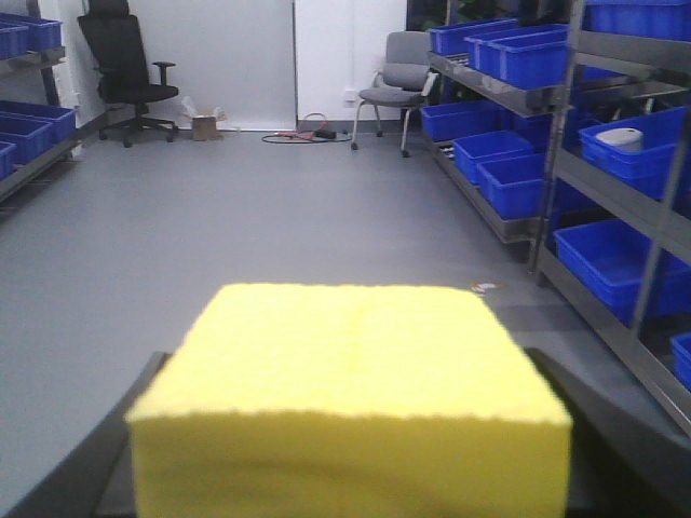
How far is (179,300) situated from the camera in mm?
2055

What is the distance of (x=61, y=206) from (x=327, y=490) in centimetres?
331.9

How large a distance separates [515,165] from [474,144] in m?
0.498

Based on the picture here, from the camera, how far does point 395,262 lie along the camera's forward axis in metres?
2.344

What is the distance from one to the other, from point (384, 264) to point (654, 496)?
7.421ft

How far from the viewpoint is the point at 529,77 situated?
6.987 ft

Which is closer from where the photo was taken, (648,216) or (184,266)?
(648,216)

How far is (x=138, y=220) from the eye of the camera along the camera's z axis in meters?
2.818

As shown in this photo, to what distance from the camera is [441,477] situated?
0.072 metres

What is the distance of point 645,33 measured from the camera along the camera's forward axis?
157.4 centimetres

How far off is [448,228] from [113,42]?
3.130 m

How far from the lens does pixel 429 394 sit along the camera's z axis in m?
0.074

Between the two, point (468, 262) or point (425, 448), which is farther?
point (468, 262)

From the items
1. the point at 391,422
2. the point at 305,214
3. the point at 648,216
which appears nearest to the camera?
the point at 391,422

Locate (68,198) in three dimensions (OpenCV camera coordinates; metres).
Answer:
(-1.591, -0.246, 3.120)

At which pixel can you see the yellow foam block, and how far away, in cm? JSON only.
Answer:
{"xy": [346, 377], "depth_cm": 7.7}

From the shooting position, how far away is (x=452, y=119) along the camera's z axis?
3.583m

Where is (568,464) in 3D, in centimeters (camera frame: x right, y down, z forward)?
(3.2, 3.2, 7.6)
